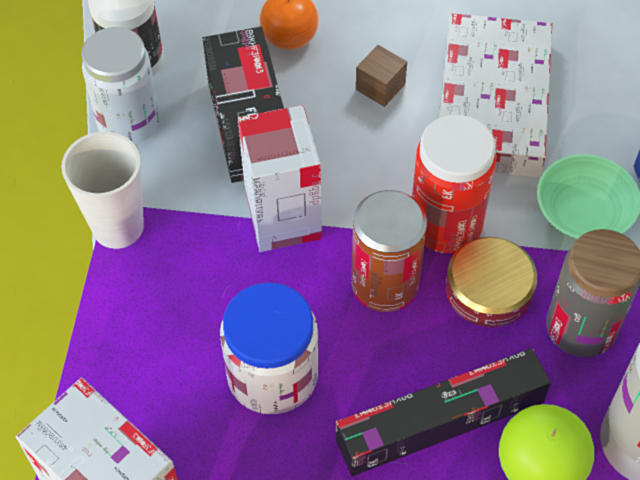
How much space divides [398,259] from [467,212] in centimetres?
9.9

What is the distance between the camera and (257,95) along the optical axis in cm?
124.9

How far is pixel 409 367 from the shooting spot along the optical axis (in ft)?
3.87

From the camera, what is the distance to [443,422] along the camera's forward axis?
3.609ft

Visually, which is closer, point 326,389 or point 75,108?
point 326,389

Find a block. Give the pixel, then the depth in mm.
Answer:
(381, 75), 1311 mm

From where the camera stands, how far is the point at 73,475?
96.1cm

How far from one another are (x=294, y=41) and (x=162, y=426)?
447 mm

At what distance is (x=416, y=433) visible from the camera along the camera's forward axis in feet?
3.59

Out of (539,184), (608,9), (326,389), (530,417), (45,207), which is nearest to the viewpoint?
(530,417)

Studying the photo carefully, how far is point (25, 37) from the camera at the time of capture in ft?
7.58

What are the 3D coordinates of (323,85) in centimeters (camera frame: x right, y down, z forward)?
(0.4, -16.7, 135.4)

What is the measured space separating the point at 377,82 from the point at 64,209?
37.32 inches

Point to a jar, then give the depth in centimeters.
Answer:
(454, 180), 113.3 centimeters

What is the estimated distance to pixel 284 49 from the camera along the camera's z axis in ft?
4.53

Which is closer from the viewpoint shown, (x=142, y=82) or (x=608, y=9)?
(x=142, y=82)

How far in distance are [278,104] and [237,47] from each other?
0.09 meters

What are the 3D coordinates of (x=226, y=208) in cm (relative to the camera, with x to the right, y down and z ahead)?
(-9.5, -3.2, 127.3)

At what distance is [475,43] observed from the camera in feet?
4.38
